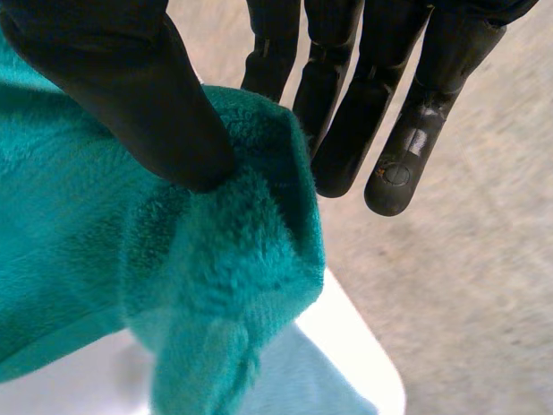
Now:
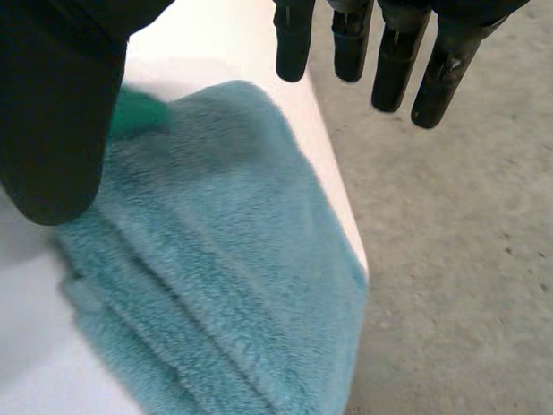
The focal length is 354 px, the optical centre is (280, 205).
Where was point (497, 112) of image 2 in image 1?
[456, 233]
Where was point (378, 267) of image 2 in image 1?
[410, 379]
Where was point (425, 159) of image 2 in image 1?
[416, 280]
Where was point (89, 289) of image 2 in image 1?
out of view
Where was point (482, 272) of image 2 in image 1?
[503, 366]
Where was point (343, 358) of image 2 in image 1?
out of view
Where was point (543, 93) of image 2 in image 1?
[485, 213]
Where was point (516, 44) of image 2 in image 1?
[449, 184]
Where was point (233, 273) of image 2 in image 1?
out of view
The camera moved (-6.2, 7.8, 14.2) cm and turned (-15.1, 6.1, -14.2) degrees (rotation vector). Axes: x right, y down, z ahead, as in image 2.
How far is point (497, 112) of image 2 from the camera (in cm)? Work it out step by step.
Same point in image 1: (456, 233)
Lens distortion: small
Corrected for the turn = (456, 233) rotated by (15.1, -6.1, 14.2) degrees = (411, 177)
Parallax in x = 411 - 497 = -86 px
Pixels from centre = 411 - 280 = 131 px
Depth = (focal length · move right - pixels from centre · move ahead) / parallax = (354 · (-6.2) - 131 · 14.2) / (-86) = (-2194.8 - 1860.2) / (-86) = -4055 / (-86) = 47.2 cm
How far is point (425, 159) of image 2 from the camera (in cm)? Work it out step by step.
Same point in image 1: (416, 280)
Lens distortion: small
Corrected for the turn = (416, 280) rotated by (15.1, -6.1, 14.2) degrees = (361, 210)
Parallax in x = 361 - 425 = -64 px
Pixels from centre = 361 - 280 = 81 px
Depth = (focal length · move right - pixels from centre · move ahead) / parallax = (354 · (-6.2) - 81 · 14.2) / (-64) = (-2194.8 - 1150.2) / (-64) = -3345 / (-64) = 52.3 cm
